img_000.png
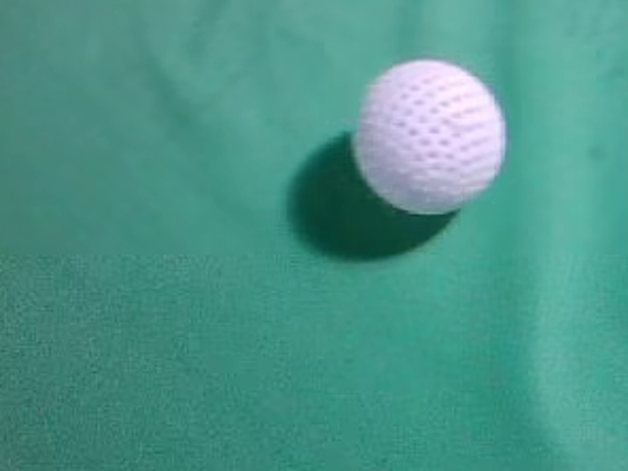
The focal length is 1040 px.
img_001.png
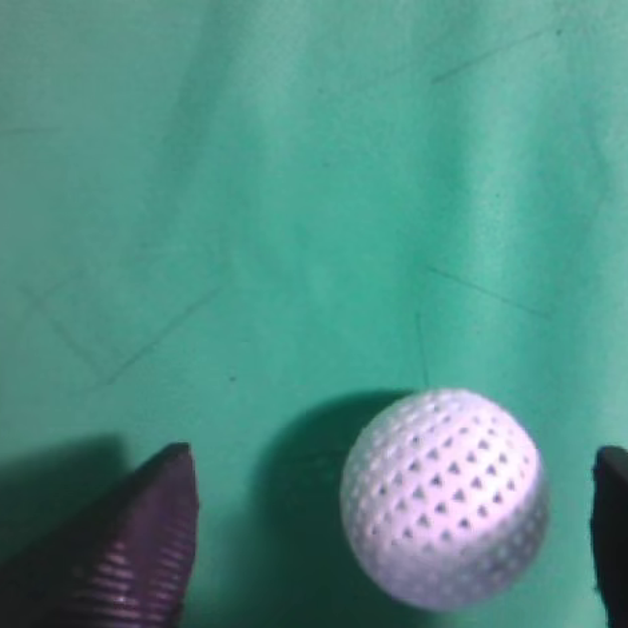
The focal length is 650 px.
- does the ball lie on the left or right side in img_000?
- Right.
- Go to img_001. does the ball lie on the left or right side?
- Right.
